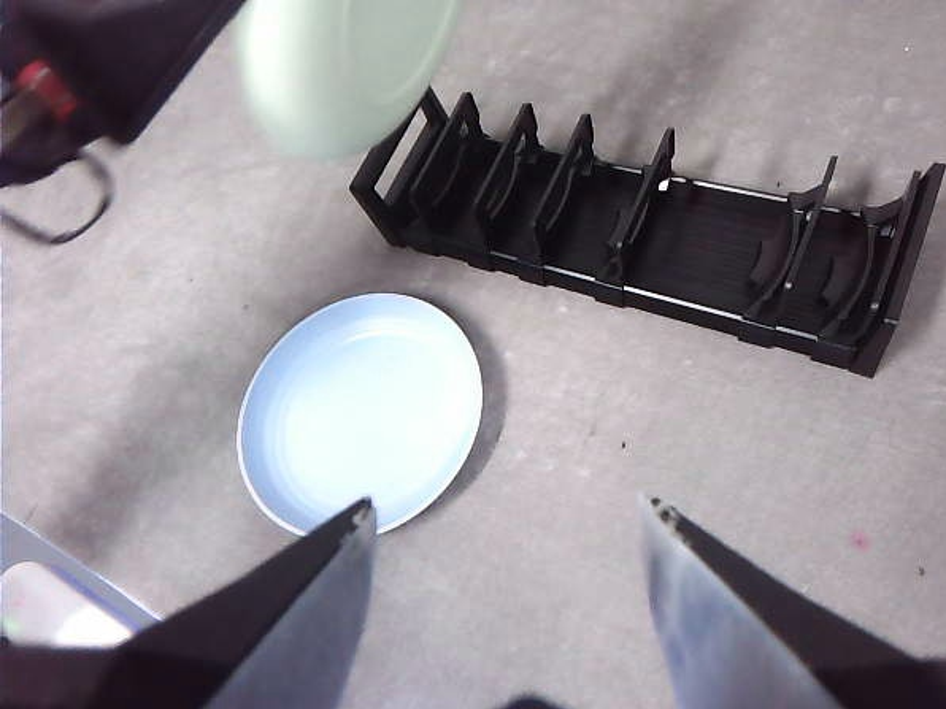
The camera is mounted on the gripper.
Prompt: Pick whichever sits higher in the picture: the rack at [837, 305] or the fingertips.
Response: In the picture, the rack at [837, 305] appears higher than the fingertips.

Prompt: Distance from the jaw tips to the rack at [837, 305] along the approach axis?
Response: Approximately 35.9 cm.

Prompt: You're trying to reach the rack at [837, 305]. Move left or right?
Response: Right, judging by the image.

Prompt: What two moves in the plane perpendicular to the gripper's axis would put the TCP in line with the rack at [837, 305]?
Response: Move 21.7 cm to the right and 5.8 cm down.

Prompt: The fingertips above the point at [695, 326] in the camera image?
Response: No.

